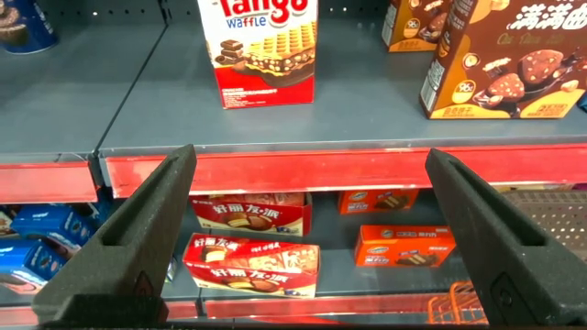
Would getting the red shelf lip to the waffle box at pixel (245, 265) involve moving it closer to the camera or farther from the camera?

Farther.

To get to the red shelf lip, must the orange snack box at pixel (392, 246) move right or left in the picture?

Left.

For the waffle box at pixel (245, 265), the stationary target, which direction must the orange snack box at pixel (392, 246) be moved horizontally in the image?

Left.

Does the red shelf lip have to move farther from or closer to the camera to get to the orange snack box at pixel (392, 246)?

Farther.

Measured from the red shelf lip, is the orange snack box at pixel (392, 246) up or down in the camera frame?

Down.

